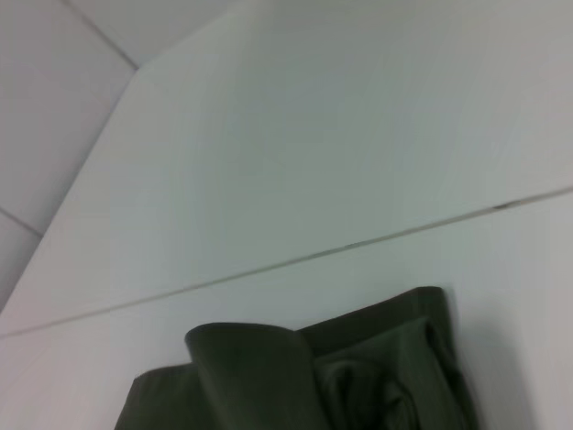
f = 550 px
What's the camera's distance to pixel x=58, y=63? (Unit: centimetres)
97.4

Assess if pixel x=117, y=276 is at a larger distance from the camera than pixel x=432, y=124. Reply YES or NO.
YES.

How far back from the lens is pixel x=88, y=100? (Unit: centimetres)
101.0

Pixel x=88, y=100 and pixel x=300, y=422: distance? (Unit: centimetres)
87.0

Which one is closer to the lens, pixel x=300, y=422 or pixel x=221, y=106, in this image?
pixel x=300, y=422

What's the distance between pixel x=117, y=276 and pixel x=221, y=106? (Unit: centimetres)
26.1

